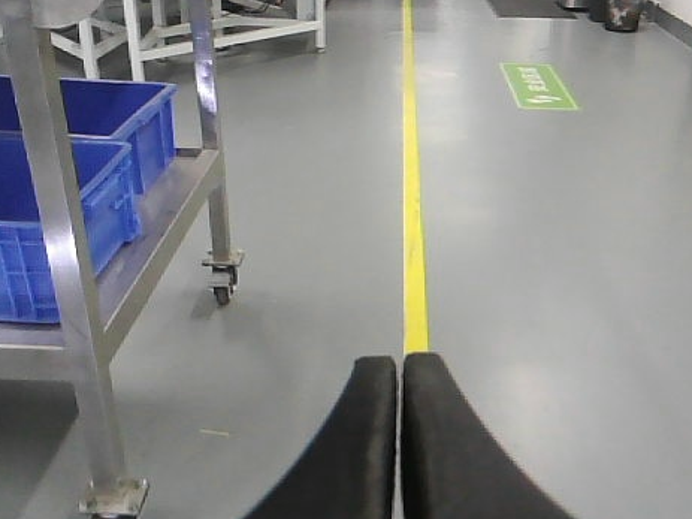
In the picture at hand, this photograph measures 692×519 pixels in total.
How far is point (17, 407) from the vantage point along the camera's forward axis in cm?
154.8

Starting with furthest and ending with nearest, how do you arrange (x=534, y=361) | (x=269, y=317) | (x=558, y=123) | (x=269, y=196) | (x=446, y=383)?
1. (x=558, y=123)
2. (x=269, y=196)
3. (x=269, y=317)
4. (x=534, y=361)
5. (x=446, y=383)

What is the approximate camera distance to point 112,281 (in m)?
1.236

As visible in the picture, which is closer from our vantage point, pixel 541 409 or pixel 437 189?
pixel 541 409

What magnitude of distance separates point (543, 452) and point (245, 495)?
0.541m

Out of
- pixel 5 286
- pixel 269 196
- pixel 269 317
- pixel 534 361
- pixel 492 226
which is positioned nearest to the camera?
pixel 5 286

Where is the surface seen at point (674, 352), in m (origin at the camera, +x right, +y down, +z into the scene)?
(0.743, 0.210, 1.647)

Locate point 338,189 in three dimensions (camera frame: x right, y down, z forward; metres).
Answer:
(-0.024, -0.230, 2.410)

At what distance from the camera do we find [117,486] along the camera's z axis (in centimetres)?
118.9

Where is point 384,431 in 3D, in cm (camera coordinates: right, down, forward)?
(0.4, 1.9, 8.2)

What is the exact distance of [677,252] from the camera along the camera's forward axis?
6.788 feet

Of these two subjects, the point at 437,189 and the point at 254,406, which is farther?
the point at 437,189

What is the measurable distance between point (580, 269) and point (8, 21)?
1.557 meters

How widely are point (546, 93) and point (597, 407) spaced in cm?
221.8

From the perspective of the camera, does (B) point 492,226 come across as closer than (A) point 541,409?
No

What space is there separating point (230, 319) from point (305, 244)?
1.327 feet

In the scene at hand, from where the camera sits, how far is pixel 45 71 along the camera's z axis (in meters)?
0.873

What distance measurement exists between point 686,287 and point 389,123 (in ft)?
4.913

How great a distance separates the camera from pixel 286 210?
226.2 cm

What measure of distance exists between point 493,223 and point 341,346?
78.3cm

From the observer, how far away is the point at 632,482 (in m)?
1.308

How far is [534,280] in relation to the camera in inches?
75.73

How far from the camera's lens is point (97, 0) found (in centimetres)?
80.6
